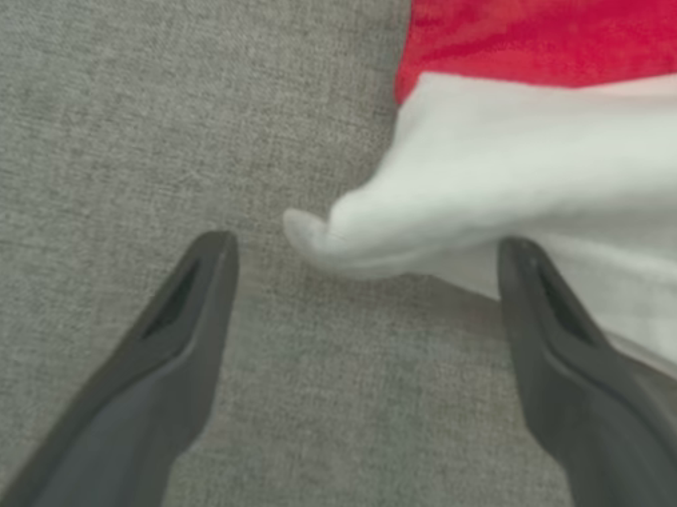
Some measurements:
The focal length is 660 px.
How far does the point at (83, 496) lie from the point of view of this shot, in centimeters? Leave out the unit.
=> 6.5
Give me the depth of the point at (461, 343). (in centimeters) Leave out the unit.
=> 14.5
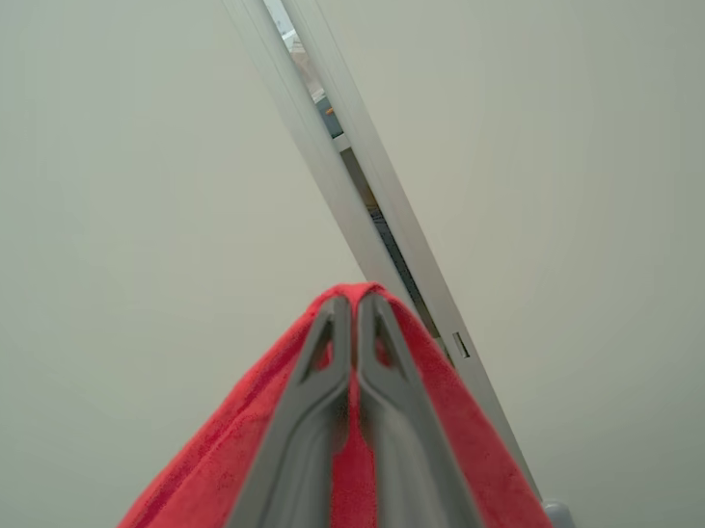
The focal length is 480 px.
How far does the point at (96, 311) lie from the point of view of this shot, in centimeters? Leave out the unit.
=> 63.1
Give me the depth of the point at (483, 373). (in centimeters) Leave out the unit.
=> 58.3
